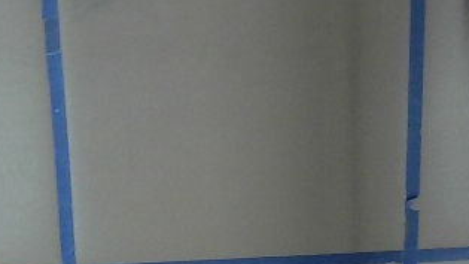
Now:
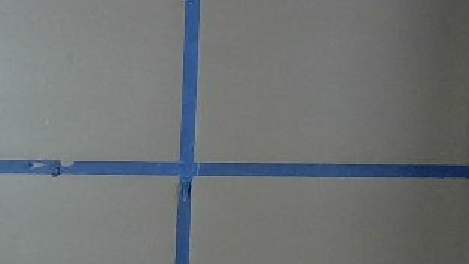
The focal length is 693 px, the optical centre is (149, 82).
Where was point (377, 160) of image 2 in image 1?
[261, 253]
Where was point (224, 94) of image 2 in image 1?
[99, 197]
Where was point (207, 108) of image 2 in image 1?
[84, 212]
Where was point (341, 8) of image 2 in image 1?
[209, 105]
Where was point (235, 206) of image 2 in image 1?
out of view
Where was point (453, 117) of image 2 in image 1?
[334, 205]
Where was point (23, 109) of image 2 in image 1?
out of view
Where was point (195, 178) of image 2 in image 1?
out of view
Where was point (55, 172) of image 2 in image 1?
out of view
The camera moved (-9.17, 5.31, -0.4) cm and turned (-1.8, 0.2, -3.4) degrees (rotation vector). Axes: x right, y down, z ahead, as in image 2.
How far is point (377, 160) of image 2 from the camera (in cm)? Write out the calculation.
In image 1: (261, 253)
Lens distortion: small
Corrected for the turn = (261, 253) rotated by (1.8, -0.2, 3.4) degrees = (248, 236)
Shift in x = 248 - 377 = -129 px
Pixels from centre = 248 - 149 = 99 px
Depth = (focal length * move right - pixels from centre * move ahead) / shift = (693 * (-9.17) - 99 * (-0.4)) / (-129) = (-6354.81 - (-39.6)) / (-129) = -6315.21 / (-129) = 49.0 cm
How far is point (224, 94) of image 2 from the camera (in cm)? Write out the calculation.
In image 1: (99, 197)
Lens distortion: small
Corrected for the turn = (99, 197) rotated by (1.8, -0.2, 3.4) degrees = (91, 172)
Shift in x = 91 - 224 = -133 px
Pixels from centre = 91 - 149 = -58 px
Depth = (focal length * move right - pixels from centre * move ahead) / shift = (693 * (-9.17) - (-58) * (-0.4)) / (-133) = (-6354.81 - 23.2) / (-133) = -6378.01 / (-133) = 48.0 cm
